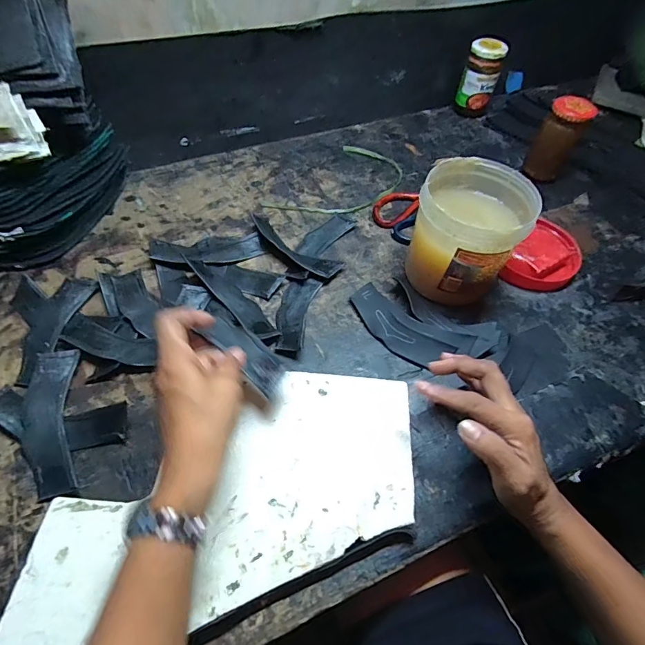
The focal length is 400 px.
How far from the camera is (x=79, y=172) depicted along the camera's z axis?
0.500 meters

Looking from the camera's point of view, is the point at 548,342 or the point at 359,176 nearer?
the point at 548,342

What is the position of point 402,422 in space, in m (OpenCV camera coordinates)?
(0.077, 0.095, 0.382)

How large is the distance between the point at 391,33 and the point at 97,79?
461 millimetres

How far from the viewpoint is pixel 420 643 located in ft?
1.176

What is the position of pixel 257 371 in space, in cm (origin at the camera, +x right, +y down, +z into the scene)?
(-5.7, 4.3, 35.3)

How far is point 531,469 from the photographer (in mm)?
299

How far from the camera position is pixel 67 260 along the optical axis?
50.5 centimetres

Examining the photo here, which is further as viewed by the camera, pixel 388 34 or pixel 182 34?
pixel 388 34

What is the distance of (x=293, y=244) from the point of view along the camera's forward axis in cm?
53.9

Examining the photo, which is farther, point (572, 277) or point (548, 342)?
point (572, 277)

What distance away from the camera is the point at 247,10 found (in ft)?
1.830

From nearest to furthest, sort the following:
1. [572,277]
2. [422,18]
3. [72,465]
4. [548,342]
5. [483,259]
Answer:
[72,465]
[483,259]
[548,342]
[572,277]
[422,18]

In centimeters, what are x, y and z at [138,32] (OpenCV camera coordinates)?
(-24.7, -38.9, 53.5)

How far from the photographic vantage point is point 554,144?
0.596m

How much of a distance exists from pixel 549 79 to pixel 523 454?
0.999 meters

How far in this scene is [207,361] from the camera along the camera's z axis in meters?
0.345

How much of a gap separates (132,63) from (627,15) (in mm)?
875

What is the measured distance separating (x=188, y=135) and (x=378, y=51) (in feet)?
1.141

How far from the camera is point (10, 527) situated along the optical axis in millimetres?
333

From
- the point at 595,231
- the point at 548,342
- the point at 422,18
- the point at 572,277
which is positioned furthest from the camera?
the point at 422,18

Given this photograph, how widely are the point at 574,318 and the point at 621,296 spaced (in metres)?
0.079

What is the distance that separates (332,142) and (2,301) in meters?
0.526
